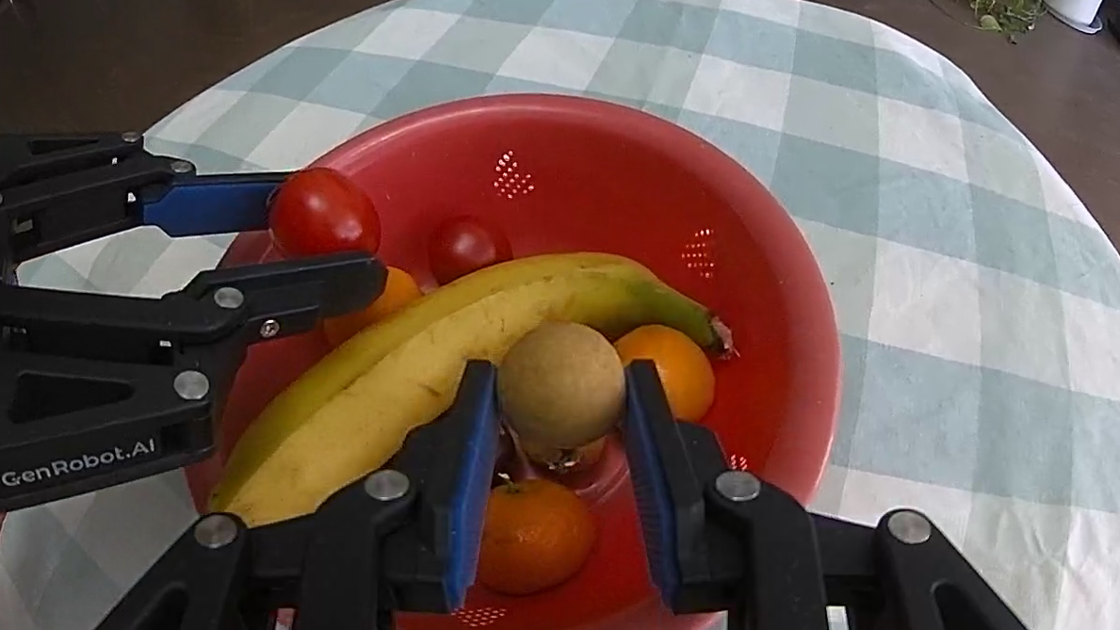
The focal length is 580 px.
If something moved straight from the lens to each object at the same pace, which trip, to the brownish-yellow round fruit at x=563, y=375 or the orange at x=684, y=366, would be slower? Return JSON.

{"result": "the orange"}

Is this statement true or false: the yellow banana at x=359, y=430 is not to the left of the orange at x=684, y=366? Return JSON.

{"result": "false"}

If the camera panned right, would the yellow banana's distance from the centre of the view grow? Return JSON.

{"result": "yes"}

